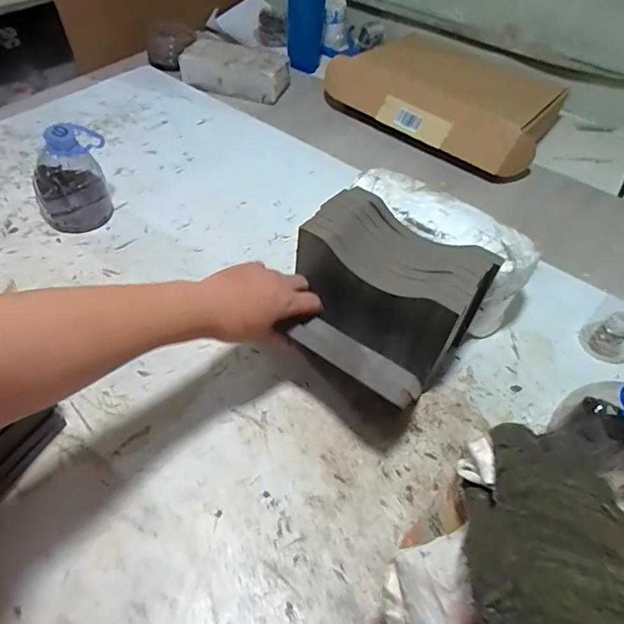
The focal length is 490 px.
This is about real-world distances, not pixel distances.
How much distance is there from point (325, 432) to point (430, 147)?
614 mm

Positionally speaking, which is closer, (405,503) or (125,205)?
(405,503)

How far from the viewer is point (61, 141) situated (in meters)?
0.632

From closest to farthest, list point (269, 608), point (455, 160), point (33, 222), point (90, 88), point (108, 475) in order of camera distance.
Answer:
point (269, 608), point (108, 475), point (33, 222), point (455, 160), point (90, 88)

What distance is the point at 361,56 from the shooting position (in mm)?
984

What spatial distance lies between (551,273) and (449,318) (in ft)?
1.063

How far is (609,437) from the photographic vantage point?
0.491 m

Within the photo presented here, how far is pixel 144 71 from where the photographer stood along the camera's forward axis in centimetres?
105.7

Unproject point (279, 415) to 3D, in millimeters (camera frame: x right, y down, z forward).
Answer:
(-36, 114, 545)

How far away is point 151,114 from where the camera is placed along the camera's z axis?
3.153 ft

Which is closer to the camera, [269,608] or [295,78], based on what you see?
[269,608]

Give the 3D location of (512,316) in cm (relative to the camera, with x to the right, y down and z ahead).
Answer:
(27.6, 0.7, 67.9)

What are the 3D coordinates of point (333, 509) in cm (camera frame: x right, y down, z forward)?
(2.1, 19.4, 48.6)

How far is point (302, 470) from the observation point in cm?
50.7

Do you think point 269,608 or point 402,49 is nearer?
point 269,608

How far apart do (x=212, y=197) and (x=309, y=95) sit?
0.409 meters

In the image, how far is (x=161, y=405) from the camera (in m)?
0.545

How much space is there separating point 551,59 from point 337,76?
48.5 cm

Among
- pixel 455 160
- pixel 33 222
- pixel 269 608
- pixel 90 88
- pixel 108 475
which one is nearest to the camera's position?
pixel 269 608

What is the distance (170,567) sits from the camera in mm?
436

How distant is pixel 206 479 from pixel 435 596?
0.262 metres

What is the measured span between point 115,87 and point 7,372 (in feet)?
3.026

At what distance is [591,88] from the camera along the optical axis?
1.092m
